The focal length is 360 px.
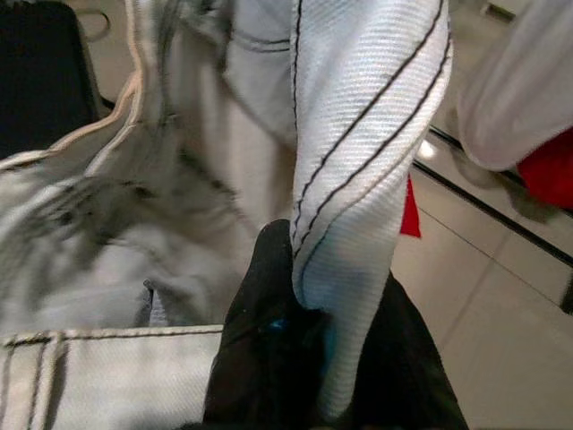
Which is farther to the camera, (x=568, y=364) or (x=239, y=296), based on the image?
(x=568, y=364)

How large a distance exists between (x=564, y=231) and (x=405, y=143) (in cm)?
107.9

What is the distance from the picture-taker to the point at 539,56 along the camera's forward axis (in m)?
0.661

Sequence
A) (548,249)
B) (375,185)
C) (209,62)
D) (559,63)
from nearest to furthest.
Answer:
(375,185) → (209,62) → (559,63) → (548,249)

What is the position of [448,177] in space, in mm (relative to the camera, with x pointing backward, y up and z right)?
(-941, 97, 424)

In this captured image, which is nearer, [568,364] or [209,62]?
[209,62]

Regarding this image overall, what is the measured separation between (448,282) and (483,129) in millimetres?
376

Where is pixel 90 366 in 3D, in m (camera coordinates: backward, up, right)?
(-0.083, -0.036, -0.047)

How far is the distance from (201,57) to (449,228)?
87.9cm

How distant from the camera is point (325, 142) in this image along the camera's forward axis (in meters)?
0.058

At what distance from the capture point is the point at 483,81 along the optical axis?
32.40 inches

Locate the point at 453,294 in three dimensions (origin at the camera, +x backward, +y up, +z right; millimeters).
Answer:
(-828, -185, 383)

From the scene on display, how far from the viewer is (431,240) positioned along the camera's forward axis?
869 mm

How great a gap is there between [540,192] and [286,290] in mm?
933

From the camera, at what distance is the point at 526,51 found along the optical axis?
685mm

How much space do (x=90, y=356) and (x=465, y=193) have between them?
98.4cm

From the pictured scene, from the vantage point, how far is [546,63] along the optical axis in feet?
2.128

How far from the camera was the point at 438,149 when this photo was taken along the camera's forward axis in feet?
3.208

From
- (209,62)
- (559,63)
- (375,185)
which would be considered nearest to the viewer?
(375,185)

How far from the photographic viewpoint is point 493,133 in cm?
81.9

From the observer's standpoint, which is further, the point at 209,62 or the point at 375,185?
the point at 209,62

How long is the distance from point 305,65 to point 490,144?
0.923 m

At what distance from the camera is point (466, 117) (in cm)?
92.1
